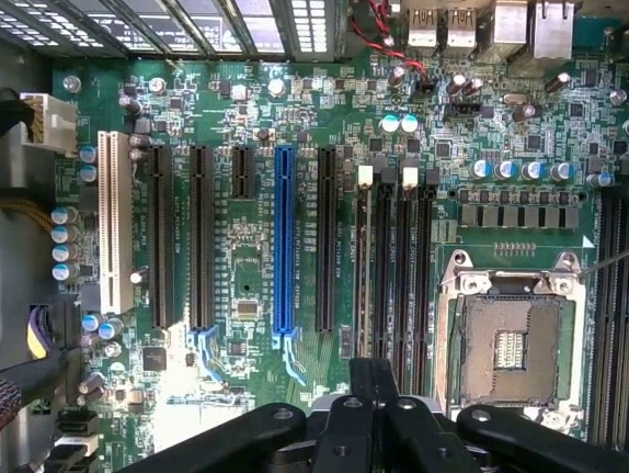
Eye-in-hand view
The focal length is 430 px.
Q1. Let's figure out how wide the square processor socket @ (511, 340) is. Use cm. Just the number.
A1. 4.9

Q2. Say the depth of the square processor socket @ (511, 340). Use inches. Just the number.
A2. 8.6

